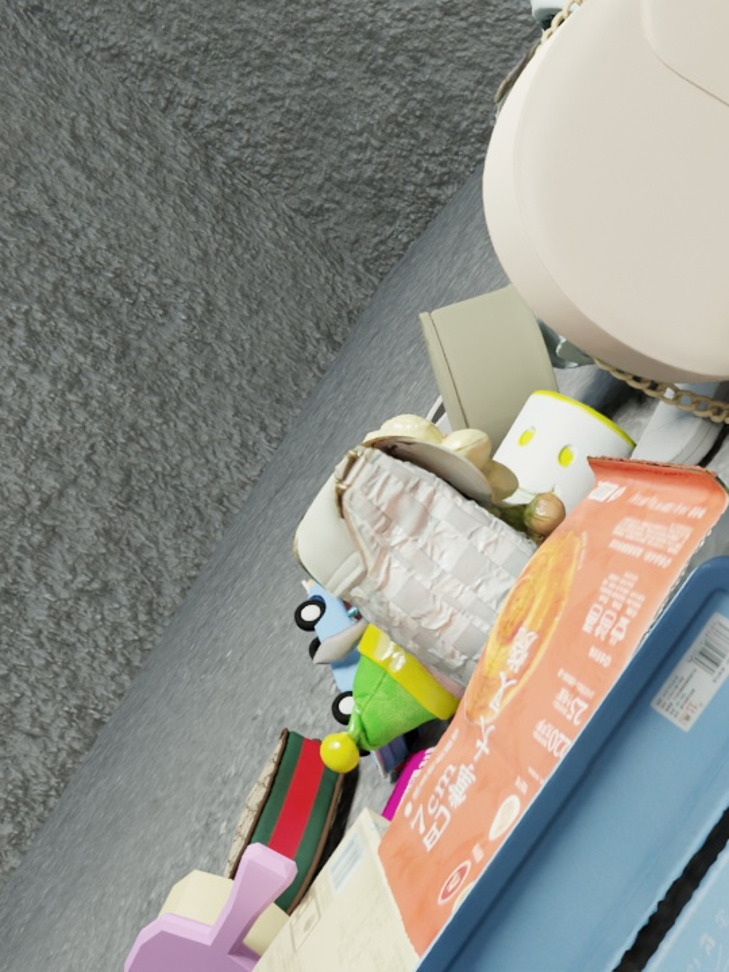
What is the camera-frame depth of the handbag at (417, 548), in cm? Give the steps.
Opposite edges: (330, 473), (500, 612)
Actual size across the line of sight ≈ 12.1 cm
Size in pixels = √((500 - 330)² + (612 - 473)²) = 220 px
Focal length ≈ 1240 px
Distance = focal length · actual size / size in pixels = 1240 · 12.1 / 220 = 68.2 cm
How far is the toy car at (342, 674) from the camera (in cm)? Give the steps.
Opposite edges: (305, 579), (389, 777)
Actual size across the line of sight ≈ 14.9 cm
Size in pixels = √((389 - 305)² + (777 - 579)²) = 215 px
Distance = focal length · actual size / size in pixels = 1240 · 14.9 / 215 = 85.9 cm
